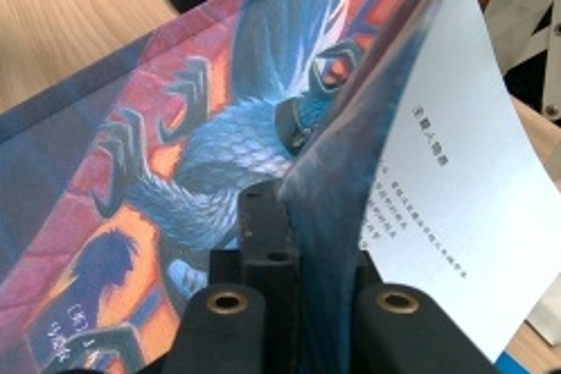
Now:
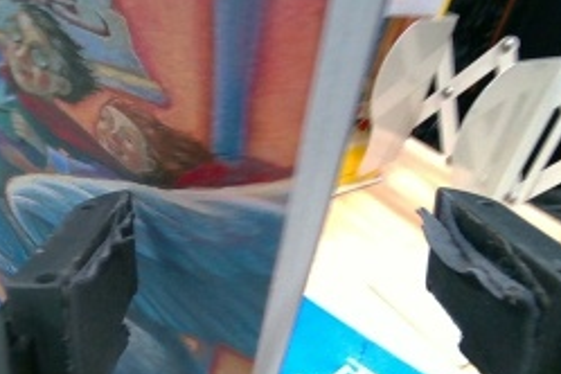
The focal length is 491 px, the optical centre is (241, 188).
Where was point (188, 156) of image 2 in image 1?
moved
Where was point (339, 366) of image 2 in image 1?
hidden
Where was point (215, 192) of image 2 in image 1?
moved
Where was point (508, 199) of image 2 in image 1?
out of view
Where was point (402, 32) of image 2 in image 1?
out of view
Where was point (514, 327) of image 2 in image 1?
on the gripper
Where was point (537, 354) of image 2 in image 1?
on the gripper
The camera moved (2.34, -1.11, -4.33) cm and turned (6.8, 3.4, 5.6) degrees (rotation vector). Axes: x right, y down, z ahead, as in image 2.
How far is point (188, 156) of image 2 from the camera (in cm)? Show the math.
Match in image 1: it moved, so can't triangulate
Depth ~ 9.7 cm
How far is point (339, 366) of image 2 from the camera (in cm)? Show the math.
Match in image 1: hidden, so can't triangulate
Depth ~ 23.1 cm
